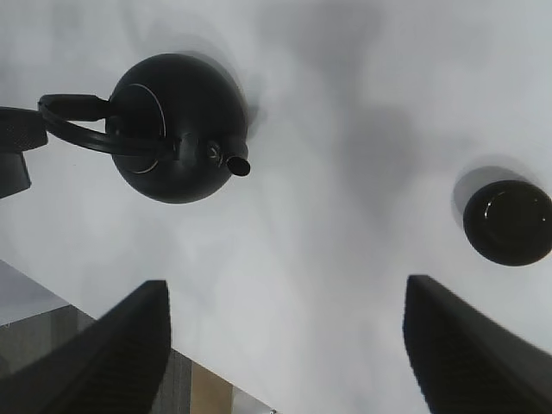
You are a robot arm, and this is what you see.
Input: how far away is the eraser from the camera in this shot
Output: Not in view
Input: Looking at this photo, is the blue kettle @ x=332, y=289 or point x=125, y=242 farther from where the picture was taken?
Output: Not in frame
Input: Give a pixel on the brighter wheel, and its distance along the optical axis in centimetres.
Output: Brighter wheel not found
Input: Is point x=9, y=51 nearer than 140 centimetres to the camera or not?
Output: Yes
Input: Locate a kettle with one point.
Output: x=177, y=129
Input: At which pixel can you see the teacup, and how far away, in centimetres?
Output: x=508, y=221, 27.4 centimetres
